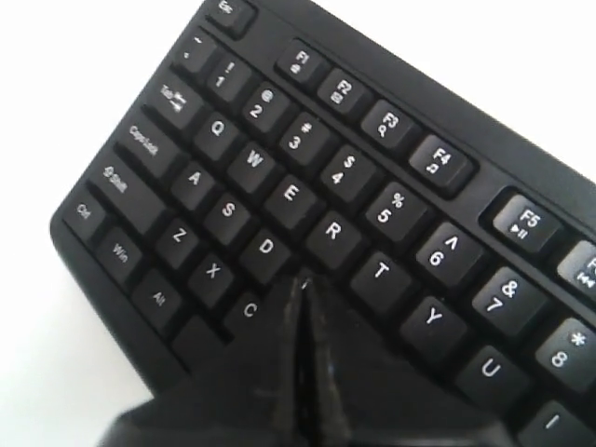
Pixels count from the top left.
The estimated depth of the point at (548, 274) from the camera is 12.2 cm.
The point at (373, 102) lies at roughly 14.6 cm from the camera.
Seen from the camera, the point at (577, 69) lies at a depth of 14.4 cm.
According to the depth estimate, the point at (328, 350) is 7.9 cm from the camera.
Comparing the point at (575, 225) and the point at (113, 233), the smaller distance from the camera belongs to the point at (575, 225).
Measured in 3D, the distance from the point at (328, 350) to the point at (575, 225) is 8.3 cm.
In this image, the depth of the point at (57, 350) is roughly 19.7 cm.
